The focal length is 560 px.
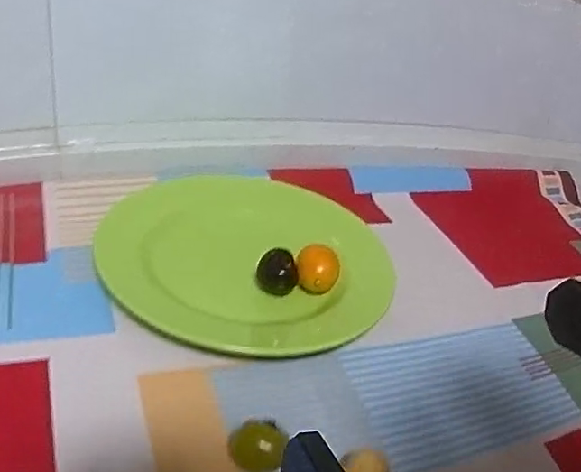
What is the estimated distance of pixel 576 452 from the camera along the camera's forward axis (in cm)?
31.2

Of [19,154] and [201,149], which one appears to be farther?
[201,149]

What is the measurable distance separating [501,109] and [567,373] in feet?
1.118

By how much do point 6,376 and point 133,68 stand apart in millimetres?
278

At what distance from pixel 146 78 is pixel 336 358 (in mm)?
276

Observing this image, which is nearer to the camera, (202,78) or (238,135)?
(202,78)

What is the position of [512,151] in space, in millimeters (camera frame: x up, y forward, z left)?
(105, 636, -277)

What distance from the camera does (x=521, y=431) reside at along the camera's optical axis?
1.049 feet

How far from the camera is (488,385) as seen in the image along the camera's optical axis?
351mm

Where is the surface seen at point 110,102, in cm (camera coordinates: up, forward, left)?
(11.7, 44.6, 14.8)

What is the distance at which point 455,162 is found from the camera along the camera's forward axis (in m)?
0.604

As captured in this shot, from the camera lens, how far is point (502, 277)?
47.0cm

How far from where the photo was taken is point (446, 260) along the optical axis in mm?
475

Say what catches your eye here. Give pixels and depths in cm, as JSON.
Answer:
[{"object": "small orange", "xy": [318, 269], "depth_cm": 37.7}, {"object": "green plate", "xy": [172, 235], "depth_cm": 41.5}]

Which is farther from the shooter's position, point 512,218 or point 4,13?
point 512,218

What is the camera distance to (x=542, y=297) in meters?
0.459

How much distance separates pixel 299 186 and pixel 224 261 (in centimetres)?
13.8

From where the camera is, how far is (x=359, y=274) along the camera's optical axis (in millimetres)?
406
